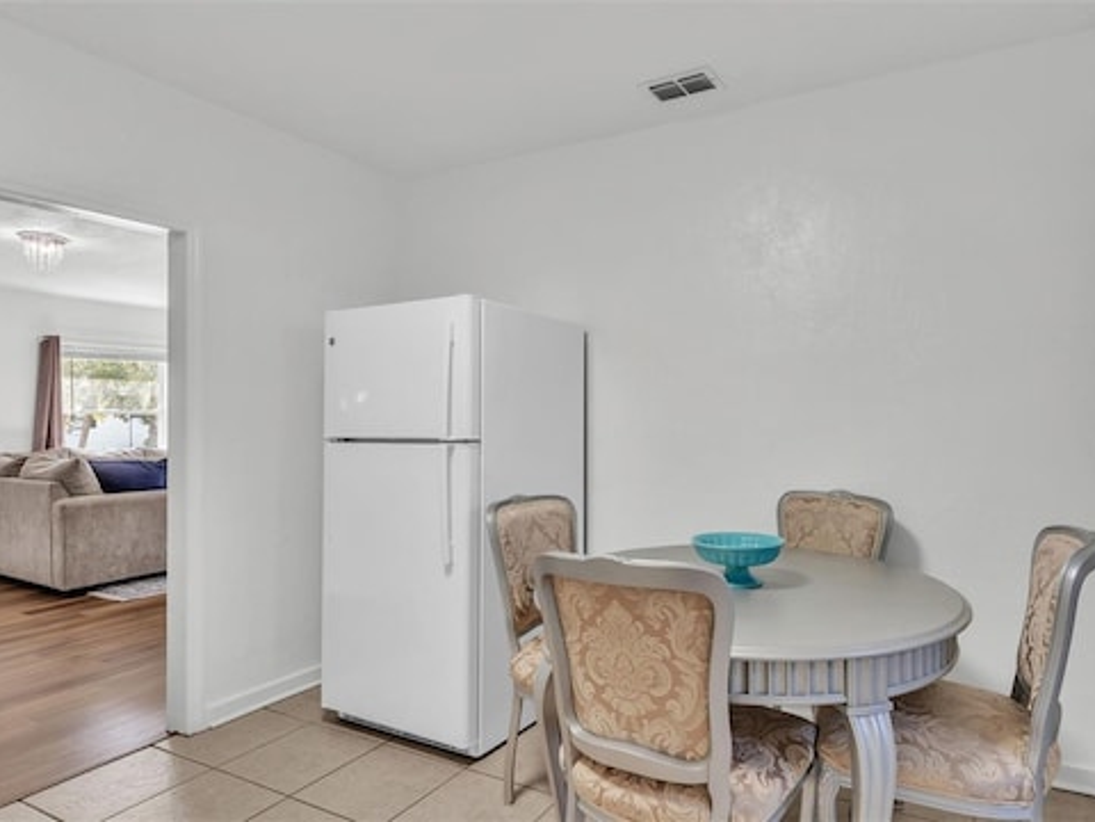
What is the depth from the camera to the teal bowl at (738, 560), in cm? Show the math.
Opposite edges: (691, 542), (783, 547)
Actual size across the line of sight: about 24.9 cm
Apparent size = sqrt((783 - 691)^2 + (547 - 542)^2) = 92 px
Focal length: about 700 px
Distance = focal length * actual size / apparent size = 700 * 24.9 / 92 = 189.5 cm
